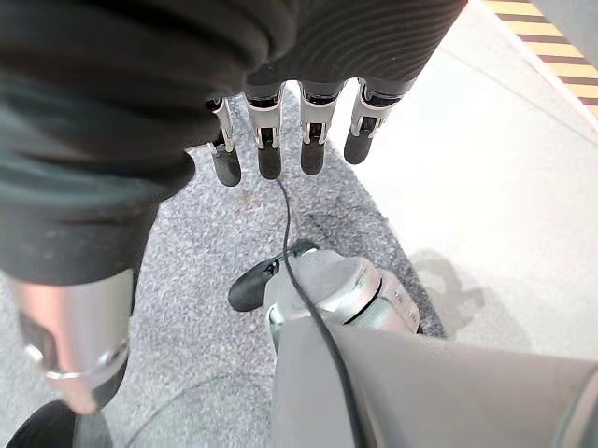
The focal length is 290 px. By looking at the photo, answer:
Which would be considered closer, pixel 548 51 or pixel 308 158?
pixel 308 158

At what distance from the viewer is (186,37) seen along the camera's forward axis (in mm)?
43

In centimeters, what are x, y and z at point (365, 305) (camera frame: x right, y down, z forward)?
(5.7, 4.7, 20.7)

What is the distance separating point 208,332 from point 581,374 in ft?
1.863

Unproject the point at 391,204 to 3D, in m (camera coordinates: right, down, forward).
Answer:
(0.228, -0.074, 0.629)

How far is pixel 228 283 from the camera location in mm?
595

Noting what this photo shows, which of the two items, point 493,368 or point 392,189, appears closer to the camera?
point 493,368

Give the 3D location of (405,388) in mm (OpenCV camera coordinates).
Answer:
(47, 58, 115)

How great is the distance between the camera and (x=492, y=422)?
9.0cm

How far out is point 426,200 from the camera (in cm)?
63.3

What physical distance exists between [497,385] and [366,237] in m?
0.523

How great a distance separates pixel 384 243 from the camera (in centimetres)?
61.9

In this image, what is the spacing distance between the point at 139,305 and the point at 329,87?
1.949 feet

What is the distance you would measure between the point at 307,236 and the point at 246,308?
189mm

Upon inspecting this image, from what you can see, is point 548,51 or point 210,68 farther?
point 548,51

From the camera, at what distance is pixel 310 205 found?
0.611 metres

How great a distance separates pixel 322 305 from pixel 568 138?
799mm

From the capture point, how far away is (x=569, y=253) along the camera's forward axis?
0.647 m

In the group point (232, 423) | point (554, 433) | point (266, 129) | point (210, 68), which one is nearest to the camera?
point (210, 68)

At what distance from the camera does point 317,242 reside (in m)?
0.604

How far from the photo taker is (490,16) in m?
0.650

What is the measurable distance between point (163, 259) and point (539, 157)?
0.838 meters

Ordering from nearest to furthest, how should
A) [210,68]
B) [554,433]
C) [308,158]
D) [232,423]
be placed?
[210,68]
[554,433]
[308,158]
[232,423]
